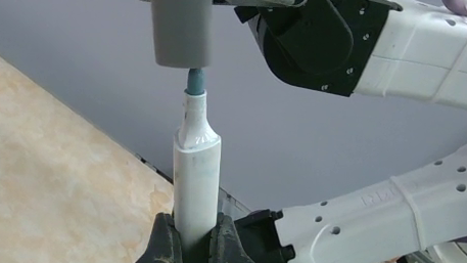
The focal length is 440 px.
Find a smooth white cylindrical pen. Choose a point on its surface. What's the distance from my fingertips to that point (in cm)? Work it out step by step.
Where the fingertips would meet: pixel (198, 225), depth ~ 14.9 cm
Smooth white cylindrical pen: pixel (195, 141), depth ~ 10.8 cm
Forward = object depth - fingertip depth = 10.8 - 14.9 = -4.1 cm
Right of the fingertips ~ -0.1 cm
Down from the fingertips ~ -2.6 cm
Straight-line distance = sqrt(forward**2 + right**2 + down**2) = sqrt((-4.1)**2 + (-0.1)**2 + (-2.6)**2) = 4.9 cm
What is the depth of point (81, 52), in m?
0.656
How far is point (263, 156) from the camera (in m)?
0.707
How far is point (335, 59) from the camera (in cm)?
24.7
